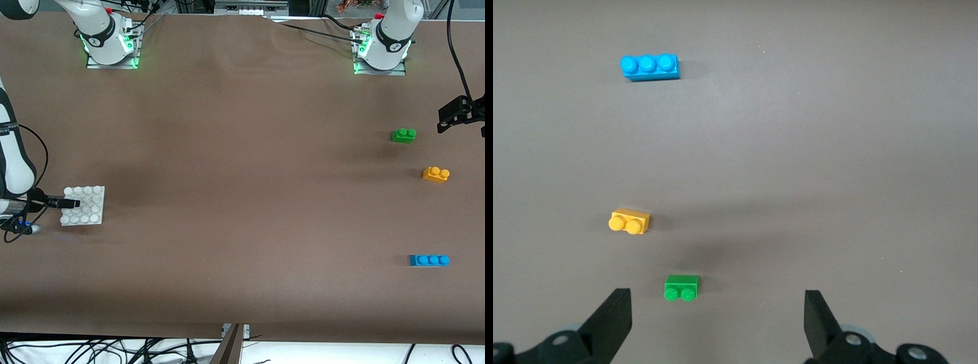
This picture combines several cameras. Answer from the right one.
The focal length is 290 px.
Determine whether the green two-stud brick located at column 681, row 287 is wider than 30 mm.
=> yes
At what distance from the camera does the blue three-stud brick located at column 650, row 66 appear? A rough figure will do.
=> 50 cm
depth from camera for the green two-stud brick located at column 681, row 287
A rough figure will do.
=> 57 cm
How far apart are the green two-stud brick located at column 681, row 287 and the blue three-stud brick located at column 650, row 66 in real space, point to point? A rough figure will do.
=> 41 cm
